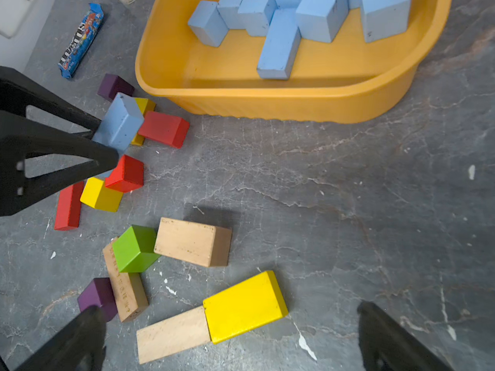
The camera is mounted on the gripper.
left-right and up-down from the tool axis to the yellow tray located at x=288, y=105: Right: 4 cm; up: 4 cm
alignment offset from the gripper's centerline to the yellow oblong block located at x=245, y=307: Right: 1 cm; down: 8 cm
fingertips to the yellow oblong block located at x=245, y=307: 11 cm
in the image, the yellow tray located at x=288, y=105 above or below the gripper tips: Above
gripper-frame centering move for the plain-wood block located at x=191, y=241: Left: 3 cm; down: 6 cm
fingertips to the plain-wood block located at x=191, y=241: 12 cm
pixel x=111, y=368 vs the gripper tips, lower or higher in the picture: Lower
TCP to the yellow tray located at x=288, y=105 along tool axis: 12 cm
